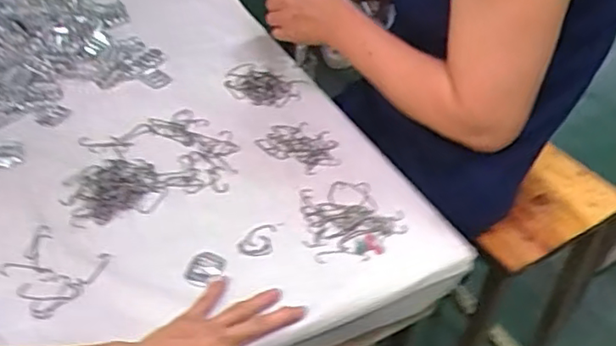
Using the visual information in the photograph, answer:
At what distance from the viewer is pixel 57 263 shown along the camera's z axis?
597mm

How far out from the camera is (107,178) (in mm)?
678

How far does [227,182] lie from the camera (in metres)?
0.695

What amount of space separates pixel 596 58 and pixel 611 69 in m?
1.495

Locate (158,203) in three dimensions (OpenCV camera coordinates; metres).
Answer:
(-0.157, 0.033, 0.667)

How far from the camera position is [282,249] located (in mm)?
638

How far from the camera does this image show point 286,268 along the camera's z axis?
620 mm

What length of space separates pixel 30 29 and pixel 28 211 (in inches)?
12.30

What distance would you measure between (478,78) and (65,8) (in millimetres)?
557

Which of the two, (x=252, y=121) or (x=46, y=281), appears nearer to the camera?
(x=46, y=281)

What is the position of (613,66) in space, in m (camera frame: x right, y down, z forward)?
(1.001, -0.349, 2.084)

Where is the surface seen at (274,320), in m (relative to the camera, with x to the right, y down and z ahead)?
(-0.030, 0.130, 0.561)

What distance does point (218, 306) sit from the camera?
0.557 metres

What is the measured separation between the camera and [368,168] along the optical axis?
0.735m

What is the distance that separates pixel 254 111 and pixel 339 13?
16.2 cm

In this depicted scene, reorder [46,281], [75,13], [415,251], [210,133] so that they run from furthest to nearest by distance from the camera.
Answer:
[75,13] > [210,133] > [415,251] > [46,281]

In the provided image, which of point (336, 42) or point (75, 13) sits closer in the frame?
point (336, 42)

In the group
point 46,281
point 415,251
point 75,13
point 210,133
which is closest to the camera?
point 46,281

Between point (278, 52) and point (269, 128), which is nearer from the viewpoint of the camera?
point (269, 128)

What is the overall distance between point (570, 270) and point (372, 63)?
24.28 inches

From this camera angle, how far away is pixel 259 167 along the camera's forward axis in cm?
72.7

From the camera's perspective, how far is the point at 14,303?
564 mm

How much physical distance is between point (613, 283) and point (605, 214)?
2.330 feet
